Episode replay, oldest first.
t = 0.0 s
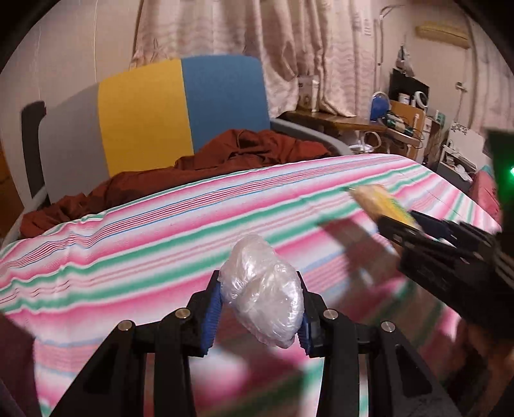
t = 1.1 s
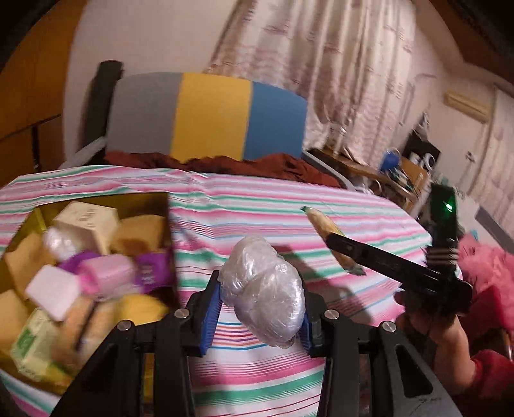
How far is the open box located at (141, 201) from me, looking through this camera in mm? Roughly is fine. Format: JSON {"estimate_mm": 273}
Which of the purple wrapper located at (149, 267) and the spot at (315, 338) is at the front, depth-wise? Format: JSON {"estimate": "spot at (315, 338)"}
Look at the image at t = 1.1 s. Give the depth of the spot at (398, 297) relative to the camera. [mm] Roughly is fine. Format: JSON {"estimate_mm": 153}
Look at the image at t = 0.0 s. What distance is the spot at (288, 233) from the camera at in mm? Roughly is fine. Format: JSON {"estimate_mm": 223}
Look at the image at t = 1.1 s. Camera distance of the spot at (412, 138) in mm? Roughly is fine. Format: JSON {"estimate_mm": 1683}
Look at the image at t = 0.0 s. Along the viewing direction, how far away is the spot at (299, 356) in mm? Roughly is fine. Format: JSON {"estimate_mm": 116}
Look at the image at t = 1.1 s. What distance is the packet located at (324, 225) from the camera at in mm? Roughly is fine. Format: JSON {"estimate_mm": 240}
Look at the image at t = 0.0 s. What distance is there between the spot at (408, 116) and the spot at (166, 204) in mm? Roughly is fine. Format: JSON {"estimate_mm": 2208}
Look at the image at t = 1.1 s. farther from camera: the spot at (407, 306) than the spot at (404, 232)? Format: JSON {"estimate": false}
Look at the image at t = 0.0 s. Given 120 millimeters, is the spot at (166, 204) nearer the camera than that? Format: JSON {"estimate": false}
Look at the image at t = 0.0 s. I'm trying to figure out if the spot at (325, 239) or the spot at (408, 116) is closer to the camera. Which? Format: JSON {"estimate": "spot at (325, 239)"}
